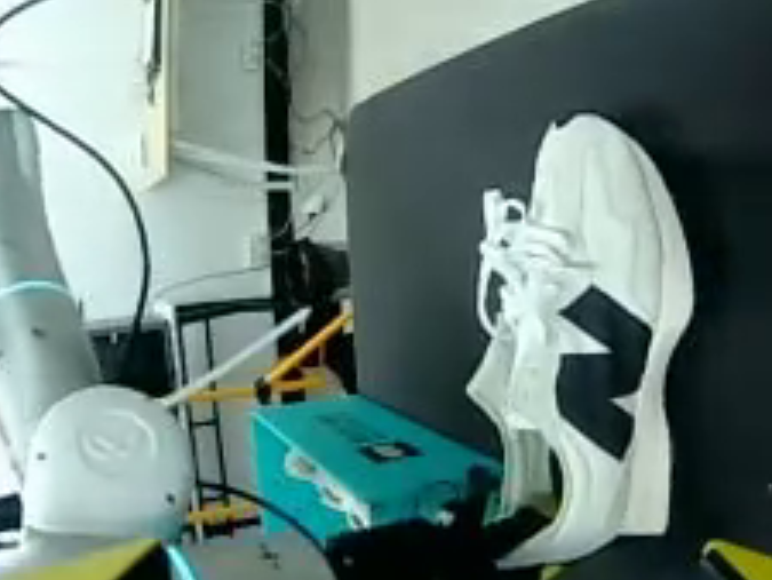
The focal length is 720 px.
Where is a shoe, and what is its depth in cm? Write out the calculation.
Location: (588, 293)
Edge pixels: (564, 562), (599, 117)
Apparent size = sqrt((599 - 564)**2 + (562 - 117)**2) = 446 px
Actual size ~ 28.8 cm
Distance from the camera = focal length * actual size / apparent size = 720 * 28.8 / 446 = 46.5 cm
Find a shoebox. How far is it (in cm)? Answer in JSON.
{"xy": [344, 465], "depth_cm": 71.9}
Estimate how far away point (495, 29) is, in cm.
192.4
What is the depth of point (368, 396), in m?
0.993
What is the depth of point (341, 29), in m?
2.860
